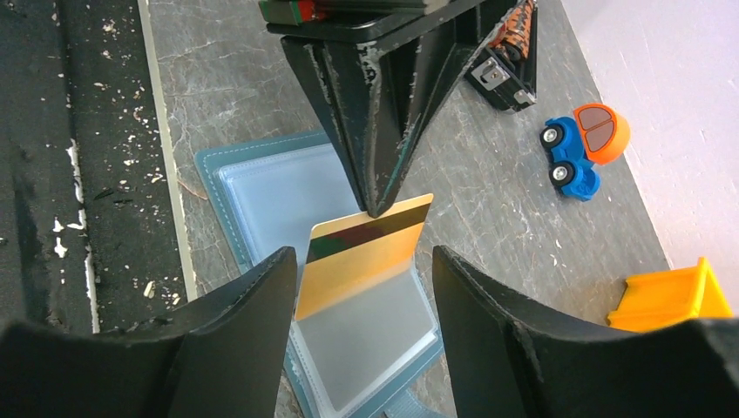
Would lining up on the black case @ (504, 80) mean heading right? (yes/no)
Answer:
yes
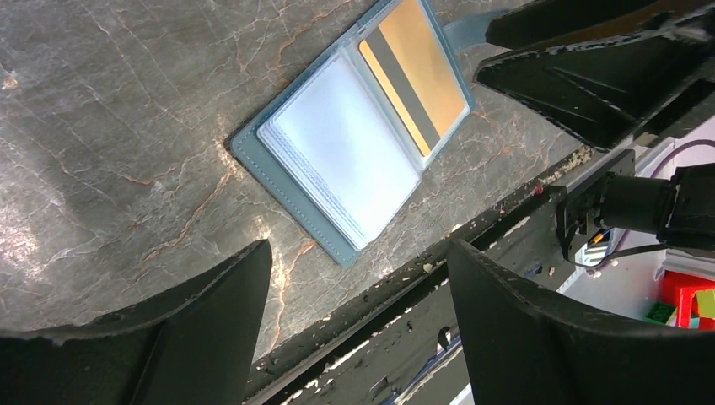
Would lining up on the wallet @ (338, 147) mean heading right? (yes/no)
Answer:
no
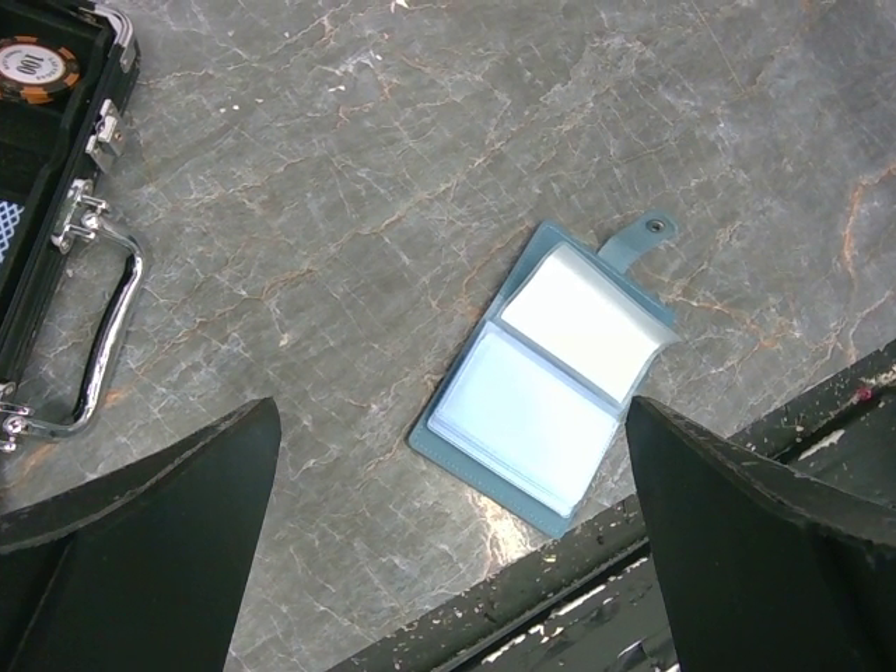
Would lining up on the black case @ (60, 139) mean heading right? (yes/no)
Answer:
no
